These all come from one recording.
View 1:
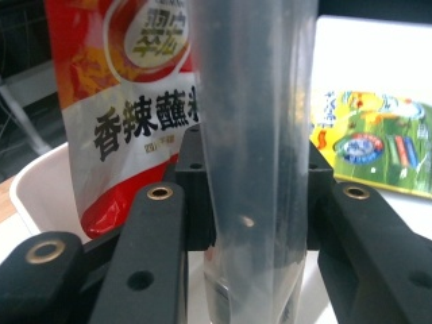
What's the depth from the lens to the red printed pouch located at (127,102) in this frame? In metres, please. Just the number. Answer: 0.167
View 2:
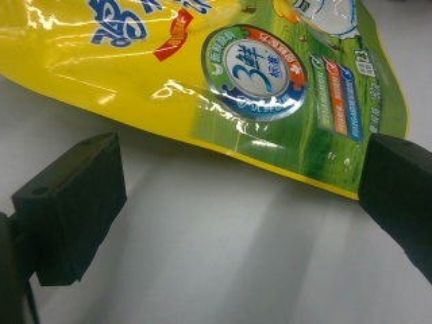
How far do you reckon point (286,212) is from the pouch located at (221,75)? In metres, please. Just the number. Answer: 0.060
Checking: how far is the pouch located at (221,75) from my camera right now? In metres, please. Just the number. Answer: 0.105
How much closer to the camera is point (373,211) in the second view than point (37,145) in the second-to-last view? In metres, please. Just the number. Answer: 1.431
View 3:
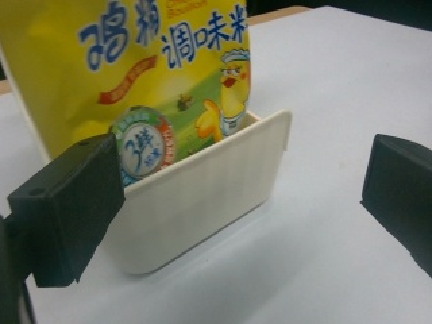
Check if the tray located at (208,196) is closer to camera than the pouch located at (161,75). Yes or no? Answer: No
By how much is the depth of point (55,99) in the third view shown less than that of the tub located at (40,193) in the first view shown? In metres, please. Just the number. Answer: 0.060
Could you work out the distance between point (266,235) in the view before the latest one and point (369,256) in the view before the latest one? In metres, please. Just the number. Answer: 0.044
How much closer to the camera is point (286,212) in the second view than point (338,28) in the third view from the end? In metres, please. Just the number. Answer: 0.425
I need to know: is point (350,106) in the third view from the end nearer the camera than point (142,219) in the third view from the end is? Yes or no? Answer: No
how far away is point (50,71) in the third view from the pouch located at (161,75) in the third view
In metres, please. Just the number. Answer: 0.050
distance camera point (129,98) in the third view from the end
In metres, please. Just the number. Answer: 0.168
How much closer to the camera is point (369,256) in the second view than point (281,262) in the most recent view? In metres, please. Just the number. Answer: 0.074
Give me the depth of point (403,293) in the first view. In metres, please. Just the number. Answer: 0.045
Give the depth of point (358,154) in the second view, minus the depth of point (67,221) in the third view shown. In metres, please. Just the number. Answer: 0.045
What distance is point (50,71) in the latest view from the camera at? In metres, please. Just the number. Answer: 0.118
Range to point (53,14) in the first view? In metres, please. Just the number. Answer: 0.104
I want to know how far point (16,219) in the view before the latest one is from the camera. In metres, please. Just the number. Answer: 0.065
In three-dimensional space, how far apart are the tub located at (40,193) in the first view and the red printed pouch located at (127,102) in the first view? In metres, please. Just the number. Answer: 0.082
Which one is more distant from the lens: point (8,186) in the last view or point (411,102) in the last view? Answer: point (411,102) in the last view
